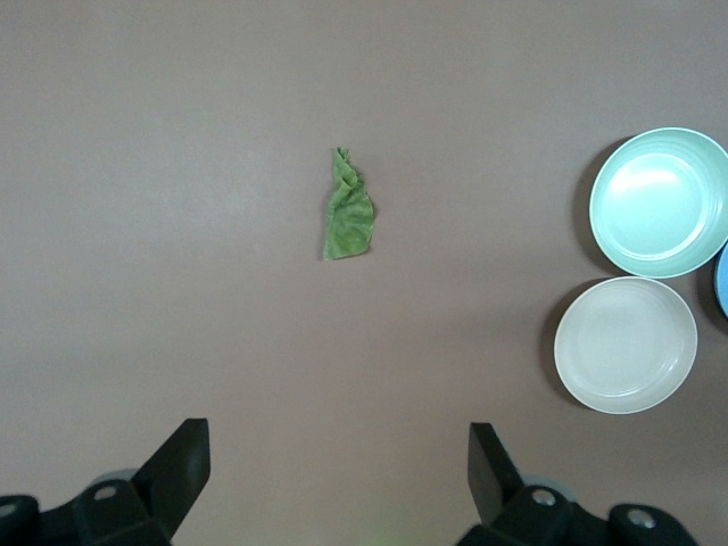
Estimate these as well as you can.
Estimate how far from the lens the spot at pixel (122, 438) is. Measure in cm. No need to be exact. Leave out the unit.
66
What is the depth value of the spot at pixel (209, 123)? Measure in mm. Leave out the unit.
596
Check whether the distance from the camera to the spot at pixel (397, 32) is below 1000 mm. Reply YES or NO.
YES.
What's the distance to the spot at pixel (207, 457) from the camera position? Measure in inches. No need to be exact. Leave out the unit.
6
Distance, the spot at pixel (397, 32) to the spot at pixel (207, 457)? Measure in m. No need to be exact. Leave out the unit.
0.58
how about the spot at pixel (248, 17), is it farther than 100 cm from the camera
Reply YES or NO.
NO.
